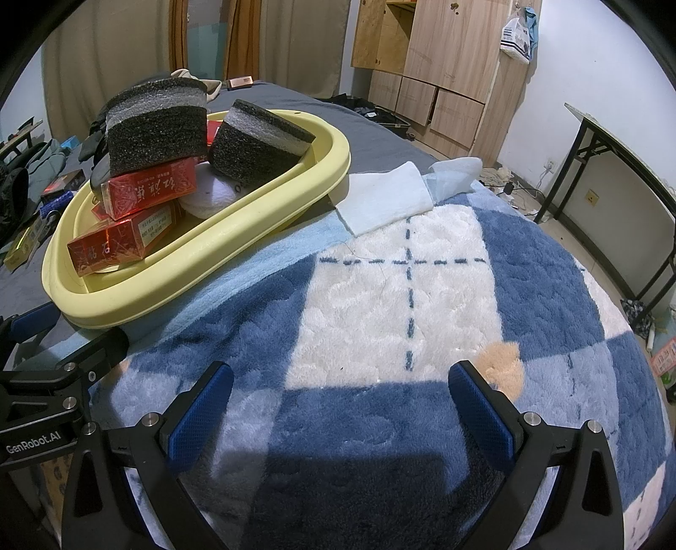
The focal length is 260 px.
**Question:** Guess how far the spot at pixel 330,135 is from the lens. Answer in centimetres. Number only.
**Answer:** 21.1

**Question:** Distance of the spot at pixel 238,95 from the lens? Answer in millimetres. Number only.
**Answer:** 425

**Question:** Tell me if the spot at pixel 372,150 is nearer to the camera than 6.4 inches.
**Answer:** no

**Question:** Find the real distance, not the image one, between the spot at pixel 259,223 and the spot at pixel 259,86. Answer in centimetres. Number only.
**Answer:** 58.6

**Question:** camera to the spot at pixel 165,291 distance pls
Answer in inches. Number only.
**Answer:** 4.4

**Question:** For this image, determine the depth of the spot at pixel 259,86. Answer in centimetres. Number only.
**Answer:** 48.7

